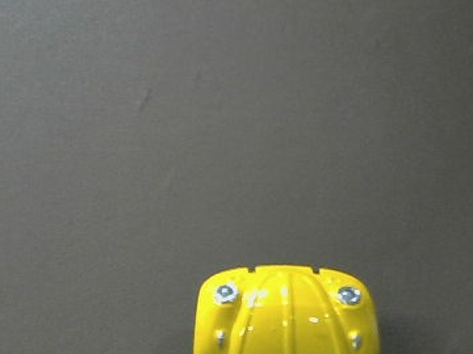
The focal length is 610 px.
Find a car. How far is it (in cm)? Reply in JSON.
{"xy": [284, 332], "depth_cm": 14.3}
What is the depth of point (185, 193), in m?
0.210
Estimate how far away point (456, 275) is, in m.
0.208
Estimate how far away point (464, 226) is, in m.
0.215
